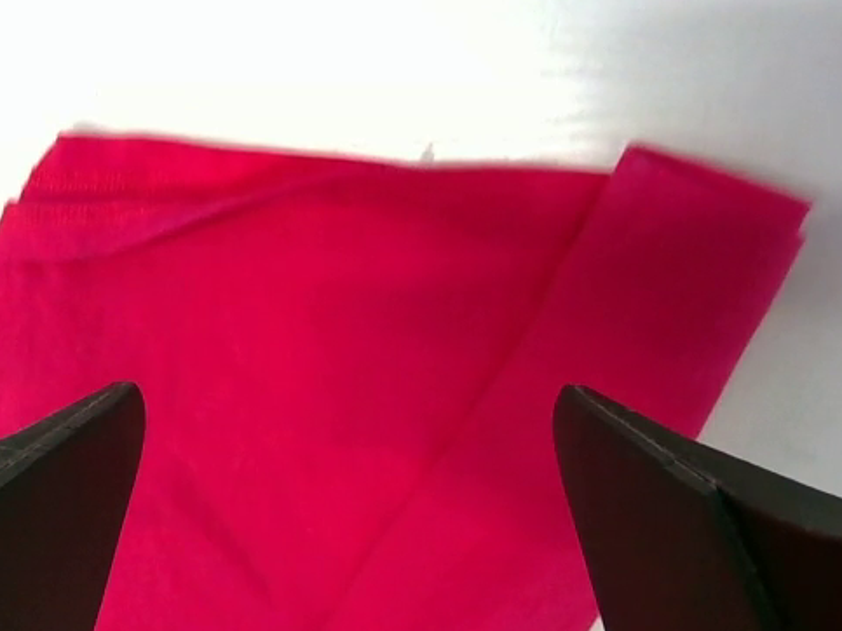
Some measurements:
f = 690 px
How far to go forward till I'm level with the red cloth at (349, 339)?
Roughly 2.2 inches ahead of the tips.

If the jaws kept going straight ahead, would they pass within 0.98 inches of the red cloth at (349, 339)?
no

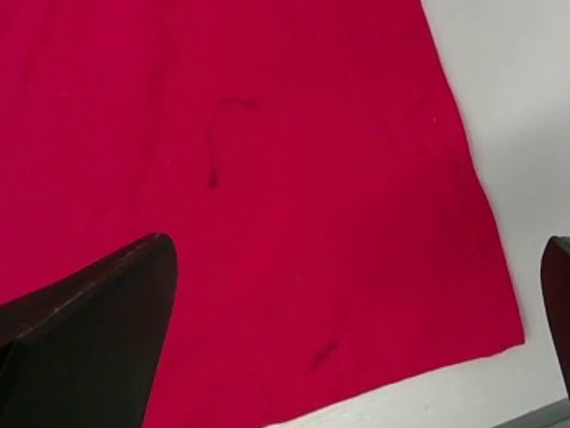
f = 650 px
How far to go forward till I'm level with the red cloth at (130, 13)?
Roughly 8.1 inches ahead of the tips.

